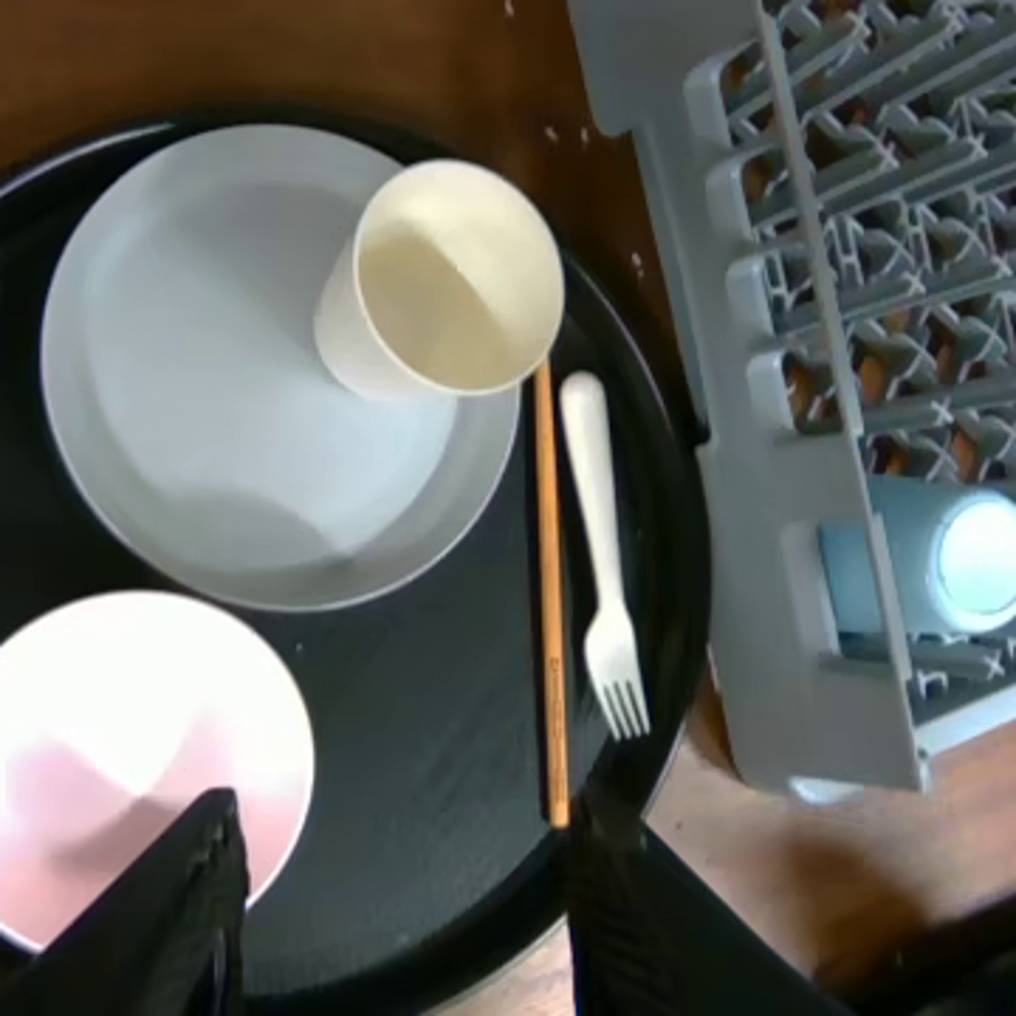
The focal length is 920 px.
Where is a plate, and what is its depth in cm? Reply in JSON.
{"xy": [289, 492], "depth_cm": 36.5}
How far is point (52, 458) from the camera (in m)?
0.337
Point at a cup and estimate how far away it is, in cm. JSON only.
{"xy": [441, 309], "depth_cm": 35.1}
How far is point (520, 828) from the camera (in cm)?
39.4
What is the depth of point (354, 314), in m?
0.299
